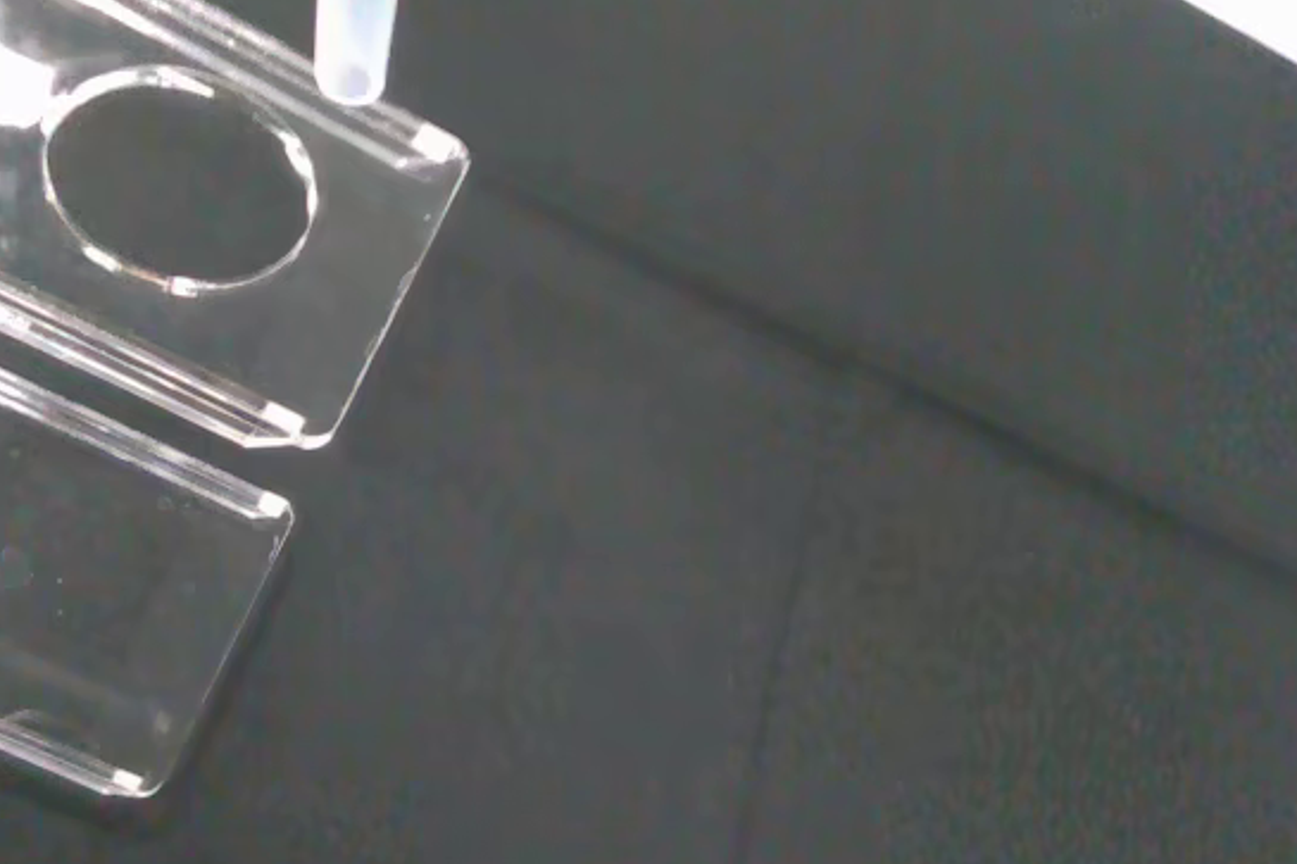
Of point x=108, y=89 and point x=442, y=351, point x=442, y=351 is lower.
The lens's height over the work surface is 16 in.
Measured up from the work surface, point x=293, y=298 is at 7 in.
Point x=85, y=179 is 7 in above the work surface.
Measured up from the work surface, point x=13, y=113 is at 7 in.
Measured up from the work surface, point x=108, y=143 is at 7 in.
